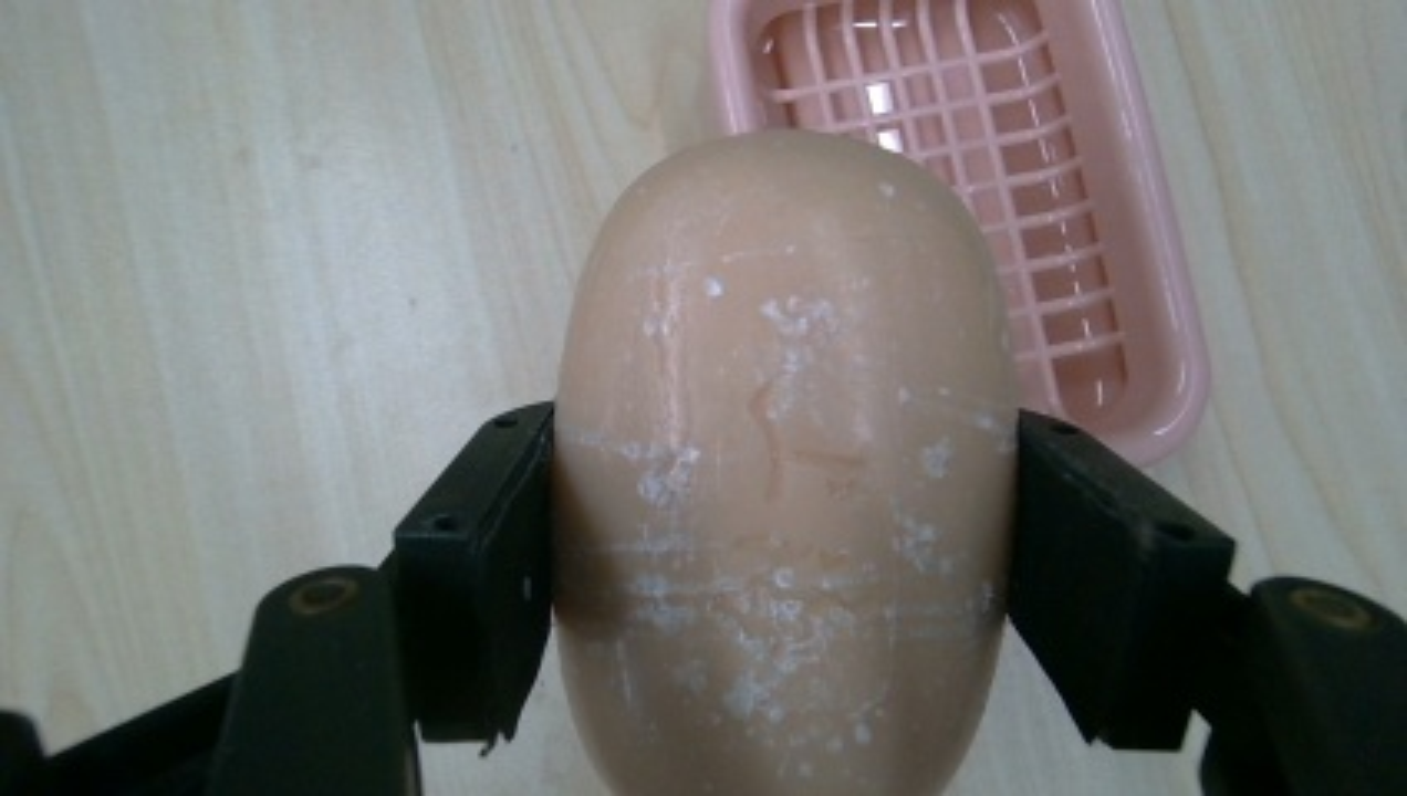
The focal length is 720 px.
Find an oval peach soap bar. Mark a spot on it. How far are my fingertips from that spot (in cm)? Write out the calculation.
Where the fingertips would meet: at (759, 439), depth ≈ 11.2 cm
Oval peach soap bar: at (784, 465), depth ≈ 6.8 cm
Forward = object depth − fingertip depth = 6.8 − 11.2 = -4.4 cm
Right of the fingertips ≈ -0.1 cm
Down from the fingertips ≈ 0.0 cm
Distance = √(forward² + right² + down²) = √((-4.4)² + (-0.1)² + 0.0²) = 4.4 cm
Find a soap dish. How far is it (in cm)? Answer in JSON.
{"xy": [990, 87], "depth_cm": 16.0}
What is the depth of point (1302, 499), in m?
0.173
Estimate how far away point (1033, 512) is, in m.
0.081
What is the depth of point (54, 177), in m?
0.179
